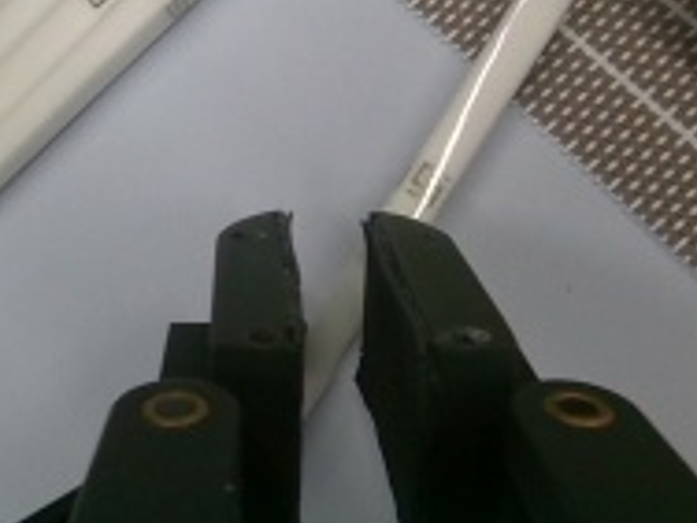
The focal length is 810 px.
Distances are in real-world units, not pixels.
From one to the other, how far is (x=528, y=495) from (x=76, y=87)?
8.7cm

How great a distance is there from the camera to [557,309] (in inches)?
4.50

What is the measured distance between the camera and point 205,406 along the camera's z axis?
0.233ft

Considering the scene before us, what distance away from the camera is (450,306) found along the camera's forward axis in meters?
0.081

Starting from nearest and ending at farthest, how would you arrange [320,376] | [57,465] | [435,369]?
[435,369] → [320,376] → [57,465]

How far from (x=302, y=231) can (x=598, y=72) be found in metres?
0.048

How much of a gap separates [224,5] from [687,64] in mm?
68

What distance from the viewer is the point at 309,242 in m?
0.118

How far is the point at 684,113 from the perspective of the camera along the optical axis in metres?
0.116

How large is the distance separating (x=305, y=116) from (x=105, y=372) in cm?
4.9

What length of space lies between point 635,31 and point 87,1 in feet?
0.266

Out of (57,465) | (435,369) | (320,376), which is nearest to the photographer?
(435,369)

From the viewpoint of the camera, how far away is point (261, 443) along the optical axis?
77 mm

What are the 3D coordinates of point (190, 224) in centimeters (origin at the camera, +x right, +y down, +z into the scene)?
(-2.4, -0.6, 12.0)

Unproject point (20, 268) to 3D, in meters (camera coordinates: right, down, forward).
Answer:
(-0.052, 0.001, 0.122)

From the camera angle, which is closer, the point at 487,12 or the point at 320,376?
the point at 320,376

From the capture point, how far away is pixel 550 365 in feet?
0.373

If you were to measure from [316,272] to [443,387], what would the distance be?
0.040 meters

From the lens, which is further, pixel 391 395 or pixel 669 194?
pixel 669 194

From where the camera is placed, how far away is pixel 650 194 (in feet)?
0.376

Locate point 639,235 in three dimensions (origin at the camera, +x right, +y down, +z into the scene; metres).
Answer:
(0.039, -0.004, 0.115)

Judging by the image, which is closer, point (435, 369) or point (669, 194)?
point (435, 369)

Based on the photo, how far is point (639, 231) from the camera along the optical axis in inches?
4.51
